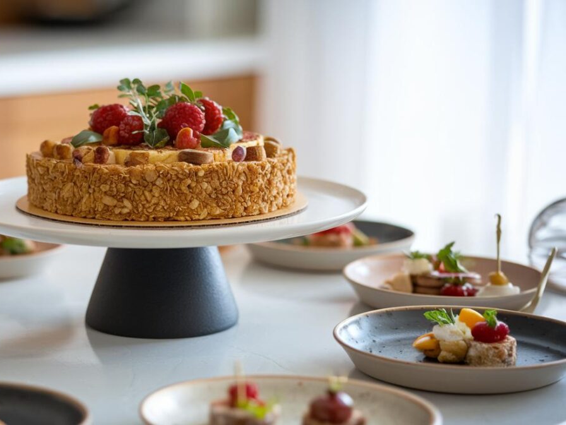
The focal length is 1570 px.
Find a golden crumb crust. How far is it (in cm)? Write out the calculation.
Position in the image: (161, 189)
Edges: (27, 191), (294, 186)
Size in the image = √((294 − 27)² + (191 − 186)²) = 267 px
Actual size ≈ 18.1 cm
Distance = focal length × actual size / size in the image = 1570 × 18.1 / 267 = 106.4 cm
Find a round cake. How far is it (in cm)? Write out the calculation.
Position in the image: (161, 163)
Edges: (27, 163), (294, 163)
Size in the image = 294 − 27 = 267 px
Actual size ≈ 18.4 cm
Distance = focal length × actual size / size in the image = 1570 × 18.4 / 267 = 108.2 cm
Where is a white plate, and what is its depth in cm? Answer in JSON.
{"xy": [26, 226], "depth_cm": 101.5}
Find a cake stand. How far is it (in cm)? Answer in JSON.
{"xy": [159, 256], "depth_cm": 109.3}
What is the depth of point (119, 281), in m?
1.094
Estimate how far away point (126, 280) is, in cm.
109.2
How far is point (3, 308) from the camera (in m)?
1.154
